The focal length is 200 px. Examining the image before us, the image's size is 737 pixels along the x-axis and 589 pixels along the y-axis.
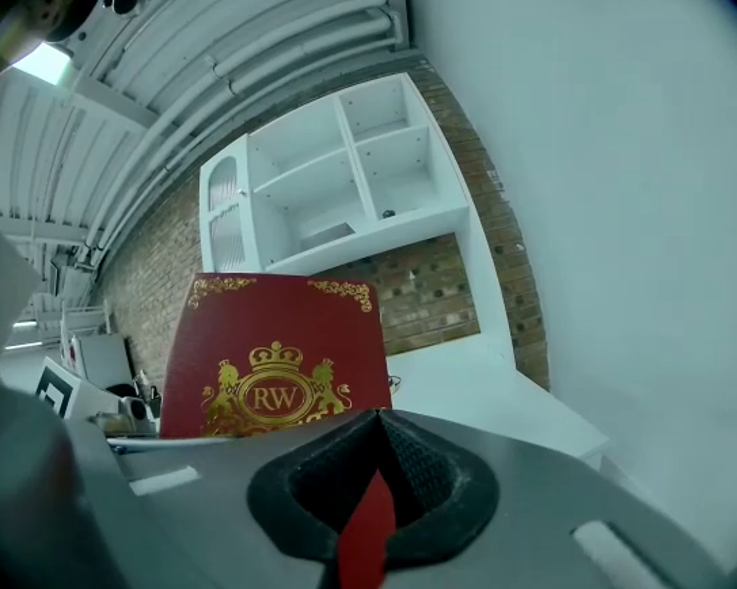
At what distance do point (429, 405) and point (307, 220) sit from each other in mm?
871

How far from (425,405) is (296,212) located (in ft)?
3.051

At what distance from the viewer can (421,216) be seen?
565 mm

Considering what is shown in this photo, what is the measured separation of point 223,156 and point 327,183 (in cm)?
51.4

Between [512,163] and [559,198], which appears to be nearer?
[559,198]

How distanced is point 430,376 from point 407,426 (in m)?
0.621

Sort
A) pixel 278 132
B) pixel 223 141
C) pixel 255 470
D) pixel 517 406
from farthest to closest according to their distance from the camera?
pixel 223 141
pixel 278 132
pixel 517 406
pixel 255 470

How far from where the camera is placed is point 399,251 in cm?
87.8

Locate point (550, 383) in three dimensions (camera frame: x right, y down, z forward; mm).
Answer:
(853, 412, 713)

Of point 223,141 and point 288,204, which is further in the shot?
point 223,141

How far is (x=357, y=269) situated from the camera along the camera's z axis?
3.011 feet

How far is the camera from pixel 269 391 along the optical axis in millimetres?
125

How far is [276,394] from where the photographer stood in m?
0.126

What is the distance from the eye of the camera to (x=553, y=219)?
54.1 centimetres

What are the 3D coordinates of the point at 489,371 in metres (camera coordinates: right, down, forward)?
(0.365, 0.231, 0.540)

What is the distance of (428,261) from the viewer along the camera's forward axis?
85.1 cm

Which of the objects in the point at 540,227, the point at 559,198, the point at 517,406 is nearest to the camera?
the point at 517,406

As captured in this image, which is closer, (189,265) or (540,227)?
(540,227)

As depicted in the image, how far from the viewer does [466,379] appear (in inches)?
21.37

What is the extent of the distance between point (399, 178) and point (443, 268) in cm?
42.9

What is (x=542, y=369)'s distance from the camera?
72.6 cm

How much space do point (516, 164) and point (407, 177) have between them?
0.452 m

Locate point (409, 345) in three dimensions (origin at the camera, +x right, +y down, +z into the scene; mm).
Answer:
(176, 221, 862)
